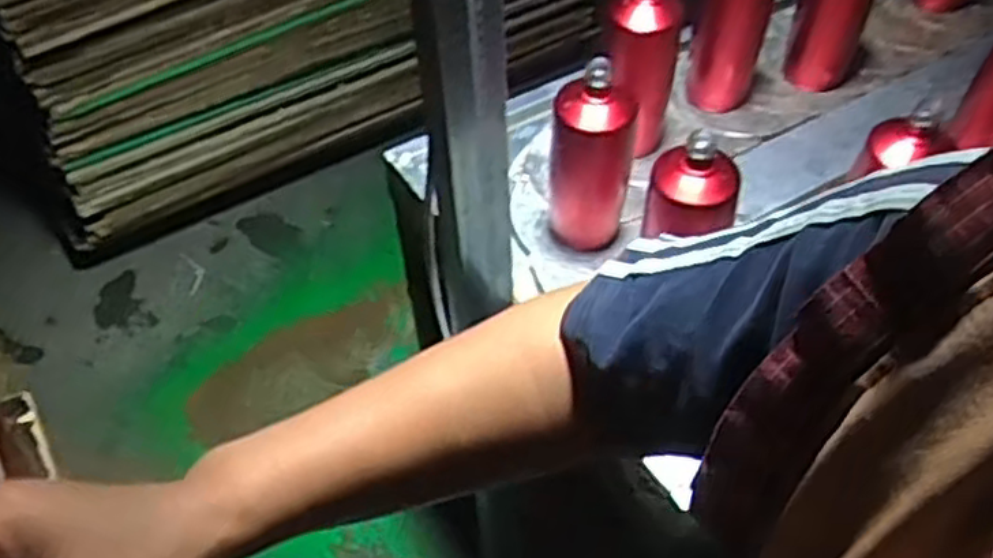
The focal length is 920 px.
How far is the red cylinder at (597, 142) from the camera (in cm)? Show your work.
Opposite edges: (597, 57), (585, 253)
Actual size ≈ 20.2 cm
Apparent size = √((597 − 585)² + (253 − 57)²) = 196 px
Depth = focal length × actual size ÷ apparent size = 920 × 20.2 ÷ 196 = 94.8 cm
